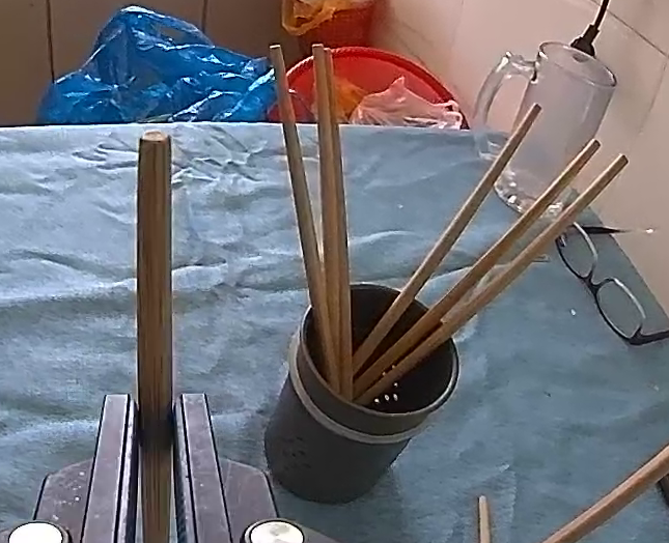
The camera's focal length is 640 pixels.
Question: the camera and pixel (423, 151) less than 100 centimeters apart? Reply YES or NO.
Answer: YES.

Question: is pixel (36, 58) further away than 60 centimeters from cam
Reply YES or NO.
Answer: YES.

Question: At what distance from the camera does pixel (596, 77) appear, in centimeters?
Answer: I'd estimate 54.7 centimeters.

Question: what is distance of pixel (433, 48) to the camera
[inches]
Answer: Looks like 44.2 inches.

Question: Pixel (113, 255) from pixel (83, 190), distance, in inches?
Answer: Around 3.2 inches.

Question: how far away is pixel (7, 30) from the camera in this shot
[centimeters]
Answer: Roughly 122.8 centimeters from the viewpoint.

